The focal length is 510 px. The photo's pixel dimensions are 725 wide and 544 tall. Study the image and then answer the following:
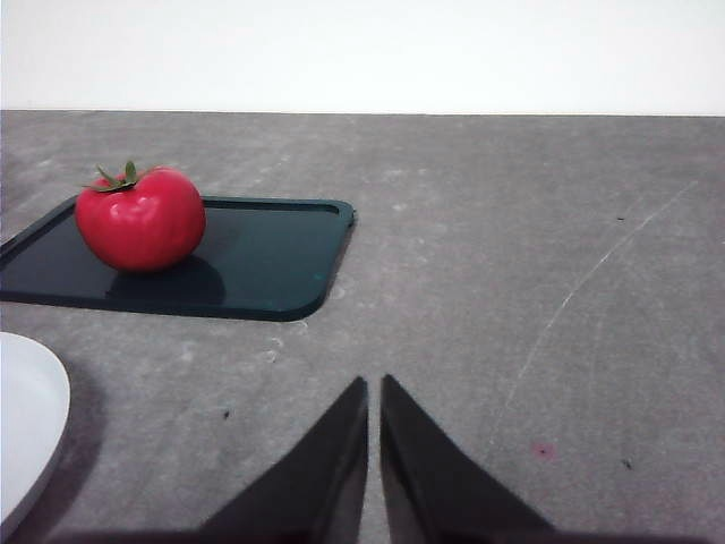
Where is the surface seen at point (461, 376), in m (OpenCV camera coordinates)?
(0.050, 0.060, 0.286)

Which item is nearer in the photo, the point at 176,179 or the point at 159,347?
the point at 159,347

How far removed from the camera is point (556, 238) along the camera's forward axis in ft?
1.343

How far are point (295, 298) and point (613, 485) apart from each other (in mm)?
211

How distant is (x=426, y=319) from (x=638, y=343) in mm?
126

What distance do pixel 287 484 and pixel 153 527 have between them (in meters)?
0.181

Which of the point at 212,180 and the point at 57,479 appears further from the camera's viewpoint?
the point at 212,180

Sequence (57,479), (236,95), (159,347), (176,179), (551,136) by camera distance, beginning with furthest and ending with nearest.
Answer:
(236,95) → (551,136) → (176,179) → (159,347) → (57,479)

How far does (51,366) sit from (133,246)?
0.314 feet

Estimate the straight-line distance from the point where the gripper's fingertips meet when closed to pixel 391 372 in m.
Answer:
0.170

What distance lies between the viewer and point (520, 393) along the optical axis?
274 mm

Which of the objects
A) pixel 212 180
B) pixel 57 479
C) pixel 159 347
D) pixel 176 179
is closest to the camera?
pixel 57 479

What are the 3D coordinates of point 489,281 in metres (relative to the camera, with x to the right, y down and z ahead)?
(0.084, 0.008, 0.362)

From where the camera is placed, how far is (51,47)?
71.0cm

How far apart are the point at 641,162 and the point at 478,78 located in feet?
0.768

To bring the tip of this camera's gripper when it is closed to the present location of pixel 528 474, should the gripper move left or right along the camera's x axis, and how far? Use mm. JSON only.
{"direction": "right", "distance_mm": 71}

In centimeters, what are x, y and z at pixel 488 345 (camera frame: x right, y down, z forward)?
(7.1, 4.5, 30.7)

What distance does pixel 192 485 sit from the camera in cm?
23.5

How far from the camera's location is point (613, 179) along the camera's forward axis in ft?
1.634

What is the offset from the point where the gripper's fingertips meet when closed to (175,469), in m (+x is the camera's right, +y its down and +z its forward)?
(-0.094, 0.064, 0.119)

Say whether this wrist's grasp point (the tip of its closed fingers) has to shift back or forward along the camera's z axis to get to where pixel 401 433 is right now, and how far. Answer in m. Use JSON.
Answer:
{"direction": "back", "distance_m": 0.031}

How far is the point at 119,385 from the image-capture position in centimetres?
29.0

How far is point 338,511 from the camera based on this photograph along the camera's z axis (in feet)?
0.264

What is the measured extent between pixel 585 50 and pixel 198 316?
558 mm

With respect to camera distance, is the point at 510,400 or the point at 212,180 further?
the point at 212,180

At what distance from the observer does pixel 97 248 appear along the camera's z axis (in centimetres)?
35.2

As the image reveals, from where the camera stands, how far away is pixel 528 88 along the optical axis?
65.8 centimetres
